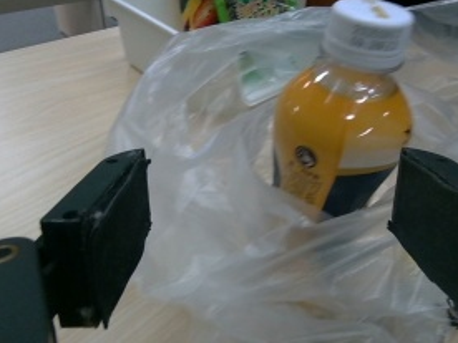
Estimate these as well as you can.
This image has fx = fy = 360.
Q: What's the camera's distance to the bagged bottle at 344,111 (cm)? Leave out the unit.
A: 13.6
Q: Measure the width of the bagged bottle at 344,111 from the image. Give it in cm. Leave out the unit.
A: 5.1
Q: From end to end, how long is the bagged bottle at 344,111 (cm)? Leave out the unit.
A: 8.6
